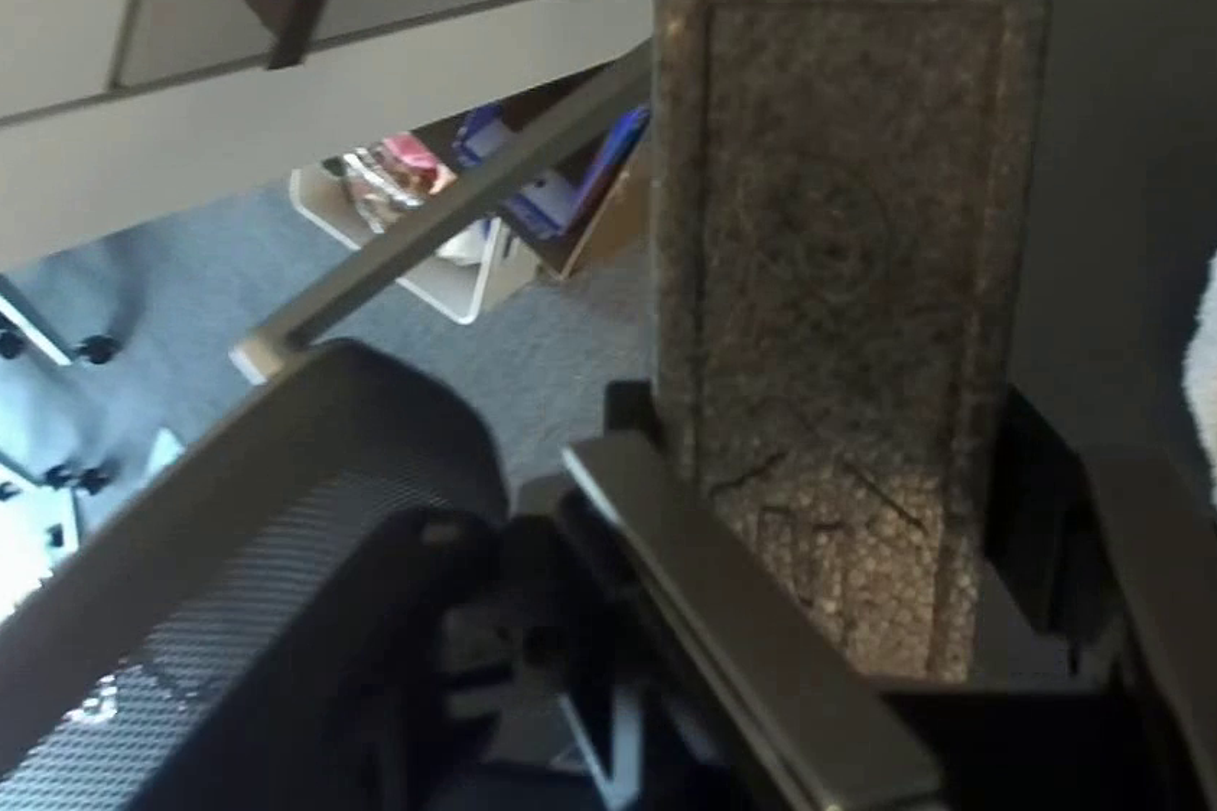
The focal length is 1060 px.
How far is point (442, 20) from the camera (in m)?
0.660
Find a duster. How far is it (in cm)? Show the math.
Location: (839, 220)
Endpoints: (658, 305), (1012, 323)
Size in pixels = √((1012 - 658)² + (323 - 305)²) = 354 px
Actual size ≈ 4.9 cm
Distance = focal length · actual size / size in pixels = 1060 · 4.9 / 354 = 14.7 cm
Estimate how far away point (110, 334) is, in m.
2.304
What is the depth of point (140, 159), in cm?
56.6
